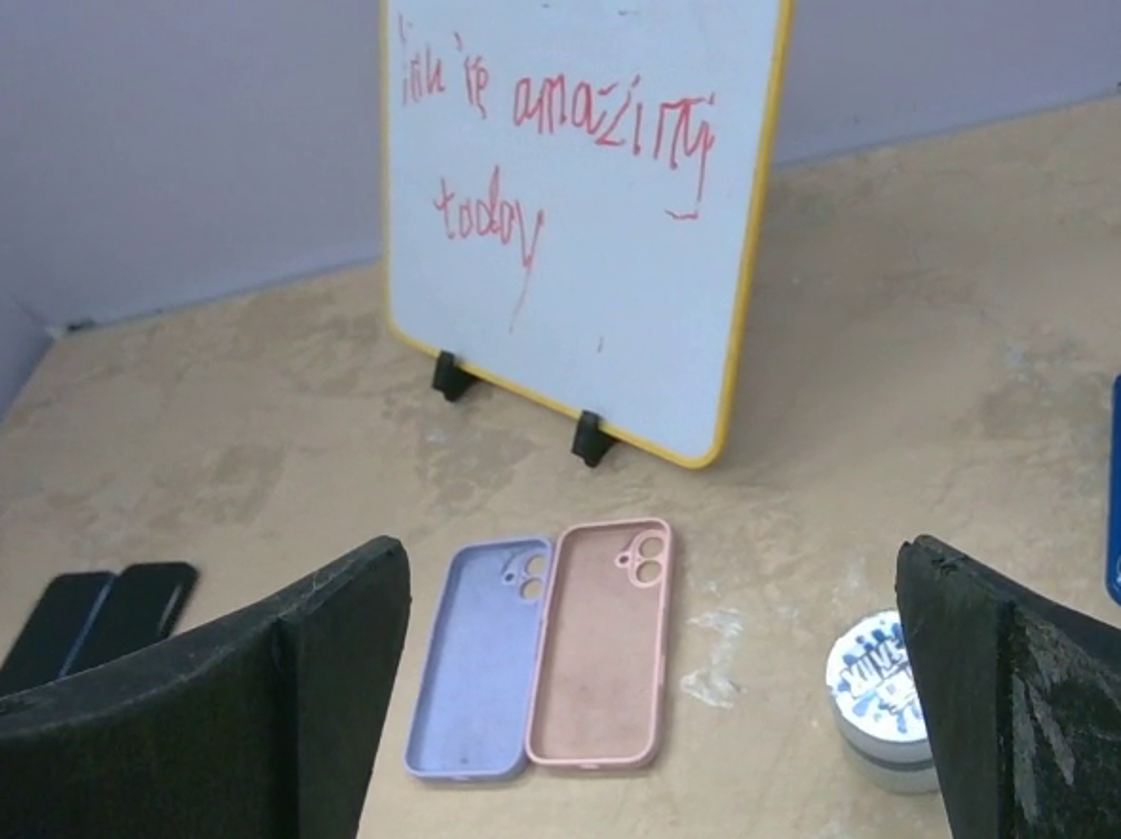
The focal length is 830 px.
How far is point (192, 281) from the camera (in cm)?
87.6
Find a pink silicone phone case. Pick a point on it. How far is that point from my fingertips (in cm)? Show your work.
Where the fingertips would meet: at (652, 553), depth ~ 15.0 cm
Pink silicone phone case: at (603, 631), depth ~ 48.8 cm
Forward = object depth - fingertip depth = 48.8 - 15.0 = 33.8 cm
Right of the fingertips ~ -3.3 cm
Down from the fingertips ~ 8.0 cm
Distance = sqrt(forward**2 + right**2 + down**2) = sqrt(33.8**2 + (-3.3)**2 + 8.0**2) = 34.9 cm
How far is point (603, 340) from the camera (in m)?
0.53
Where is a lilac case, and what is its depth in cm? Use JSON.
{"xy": [464, 748], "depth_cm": 46.8}
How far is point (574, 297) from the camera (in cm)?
53.8
